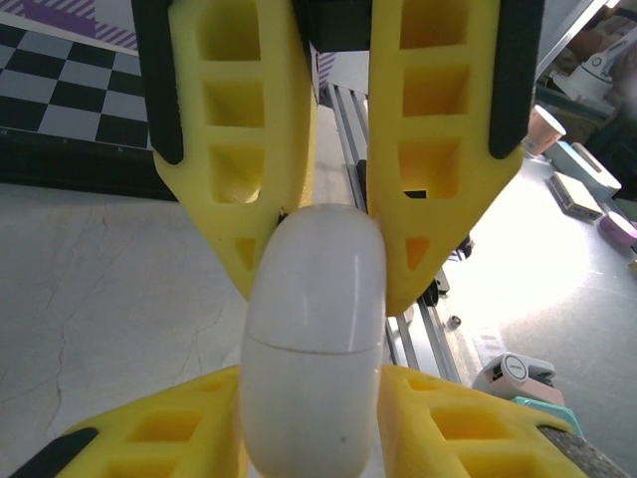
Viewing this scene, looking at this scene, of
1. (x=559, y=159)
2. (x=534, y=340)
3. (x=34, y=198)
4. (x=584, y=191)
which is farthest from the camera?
(x=559, y=159)

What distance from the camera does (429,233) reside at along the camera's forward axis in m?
0.07

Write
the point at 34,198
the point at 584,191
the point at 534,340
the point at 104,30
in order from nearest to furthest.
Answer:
1. the point at 34,198
2. the point at 534,340
3. the point at 104,30
4. the point at 584,191

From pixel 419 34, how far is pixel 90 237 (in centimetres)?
30.6

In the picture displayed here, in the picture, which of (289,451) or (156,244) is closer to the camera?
(289,451)

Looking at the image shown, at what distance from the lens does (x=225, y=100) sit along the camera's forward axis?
0.238 feet

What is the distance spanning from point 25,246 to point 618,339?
2.022 feet

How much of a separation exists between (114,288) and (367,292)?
10.52 inches

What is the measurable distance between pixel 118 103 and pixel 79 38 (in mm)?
269

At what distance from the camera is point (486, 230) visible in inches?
20.54

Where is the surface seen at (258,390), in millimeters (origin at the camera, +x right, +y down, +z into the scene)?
(-9, 24, 63)

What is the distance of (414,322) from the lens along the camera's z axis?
36.6cm

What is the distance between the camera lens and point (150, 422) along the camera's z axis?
0.07 meters

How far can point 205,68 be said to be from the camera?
0.218ft

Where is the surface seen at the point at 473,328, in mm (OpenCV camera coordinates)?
(160, 87, 387)

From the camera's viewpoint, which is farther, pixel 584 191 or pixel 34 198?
pixel 584 191

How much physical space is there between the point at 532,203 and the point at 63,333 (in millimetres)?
653

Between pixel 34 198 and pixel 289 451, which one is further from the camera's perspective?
pixel 34 198

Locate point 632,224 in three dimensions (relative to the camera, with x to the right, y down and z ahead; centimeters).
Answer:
(56.7, -2.8, 68.6)

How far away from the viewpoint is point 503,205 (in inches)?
23.08

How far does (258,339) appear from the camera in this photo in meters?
0.07

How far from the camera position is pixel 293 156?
0.236 feet

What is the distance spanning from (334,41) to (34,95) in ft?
1.08
